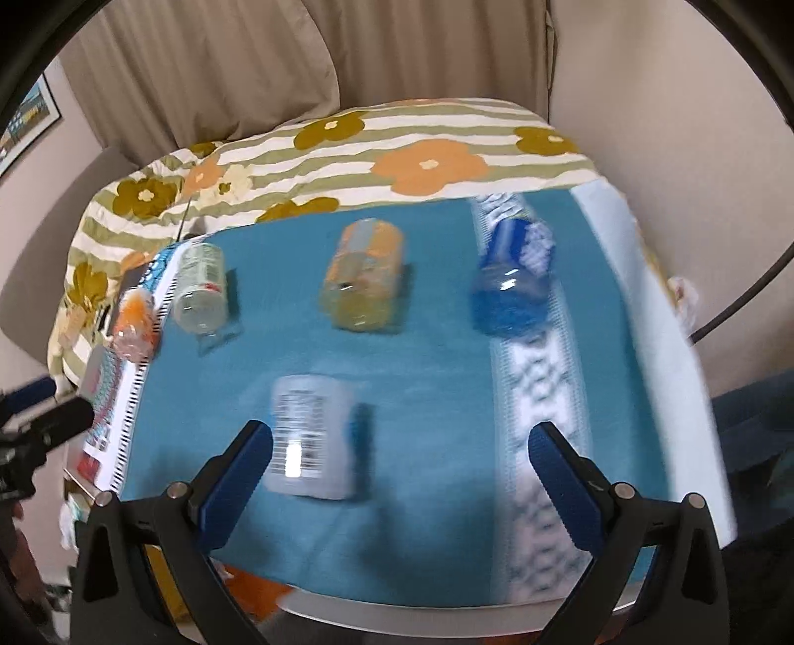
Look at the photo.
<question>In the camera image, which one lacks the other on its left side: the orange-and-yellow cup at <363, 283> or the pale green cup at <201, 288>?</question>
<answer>the pale green cup</answer>
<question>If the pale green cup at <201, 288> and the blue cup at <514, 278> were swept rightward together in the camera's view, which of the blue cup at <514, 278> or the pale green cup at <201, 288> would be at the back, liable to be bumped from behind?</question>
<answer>the pale green cup</answer>
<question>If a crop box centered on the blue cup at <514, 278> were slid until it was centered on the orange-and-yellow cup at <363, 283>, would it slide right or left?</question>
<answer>left</answer>
